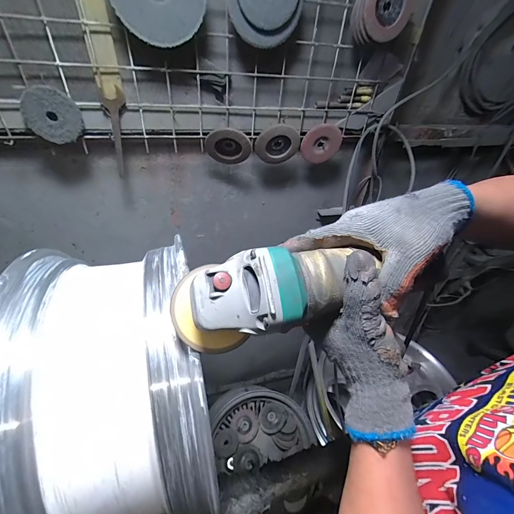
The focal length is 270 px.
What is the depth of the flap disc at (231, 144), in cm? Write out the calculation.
Opposite edges: (204, 146), (251, 146)
Physical size ≈ 10.2 cm
Size in the image = 251 − 204 = 47 px
Distance = focal length × physical size ÷ size in the image = 270 × 10.2 ÷ 47 = 58.6 cm
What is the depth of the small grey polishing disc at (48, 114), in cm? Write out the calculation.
Opposite edges: (21, 114), (81, 114)
Physical size ≈ 10.5 cm
Size in the image = 81 − 21 = 60 px
Distance = focal length × physical size ÷ size in the image = 270 × 10.5 ÷ 60 = 47.2 cm
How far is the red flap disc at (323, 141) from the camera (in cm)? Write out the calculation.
Opposite edges: (301, 143), (341, 143)
Physical size ≈ 9.5 cm
Size in the image = 341 − 301 = 40 px
Distance = focal length × physical size ÷ size in the image = 270 × 9.5 ÷ 40 = 64.1 cm
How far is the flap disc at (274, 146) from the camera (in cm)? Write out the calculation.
Opposite edges: (254, 143), (299, 143)
Physical size ≈ 10.1 cm
Size in the image = 299 − 254 = 45 px
Distance = focal length × physical size ÷ size in the image = 270 × 10.1 ÷ 45 = 60.6 cm
